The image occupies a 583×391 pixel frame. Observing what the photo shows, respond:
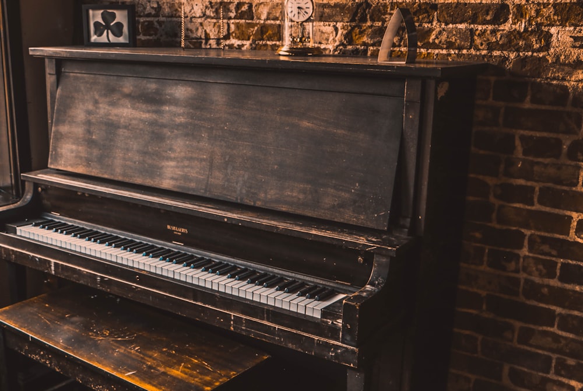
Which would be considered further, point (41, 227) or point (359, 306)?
point (41, 227)

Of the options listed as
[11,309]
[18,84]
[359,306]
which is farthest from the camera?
[18,84]

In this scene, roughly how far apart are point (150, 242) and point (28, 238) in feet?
1.81

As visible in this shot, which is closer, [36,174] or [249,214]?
[249,214]

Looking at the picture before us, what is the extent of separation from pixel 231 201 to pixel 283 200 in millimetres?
220

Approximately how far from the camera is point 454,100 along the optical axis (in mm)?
2016

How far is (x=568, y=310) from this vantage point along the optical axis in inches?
86.5

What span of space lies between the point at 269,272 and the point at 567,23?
52.3 inches

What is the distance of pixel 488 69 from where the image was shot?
2205 millimetres

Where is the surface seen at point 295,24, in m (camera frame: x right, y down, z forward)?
(0.02, -0.66, 2.32)

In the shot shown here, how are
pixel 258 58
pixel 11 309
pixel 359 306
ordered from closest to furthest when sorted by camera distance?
pixel 359 306, pixel 258 58, pixel 11 309

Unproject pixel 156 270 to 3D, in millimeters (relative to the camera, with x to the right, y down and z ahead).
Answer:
(-487, 271, 2172)

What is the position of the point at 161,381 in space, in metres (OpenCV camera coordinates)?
(-0.42, 0.60, 1.95)

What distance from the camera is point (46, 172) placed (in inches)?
107

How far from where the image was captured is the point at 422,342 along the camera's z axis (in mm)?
2133

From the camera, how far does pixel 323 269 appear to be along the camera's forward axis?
198cm

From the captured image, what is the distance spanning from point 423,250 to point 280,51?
3.04 ft

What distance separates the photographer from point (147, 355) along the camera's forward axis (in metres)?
2.12

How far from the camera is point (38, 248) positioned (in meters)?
2.45

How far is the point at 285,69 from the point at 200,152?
0.48m

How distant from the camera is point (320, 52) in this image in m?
2.34

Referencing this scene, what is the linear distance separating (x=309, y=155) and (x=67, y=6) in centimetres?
189

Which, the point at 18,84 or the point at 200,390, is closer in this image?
the point at 200,390
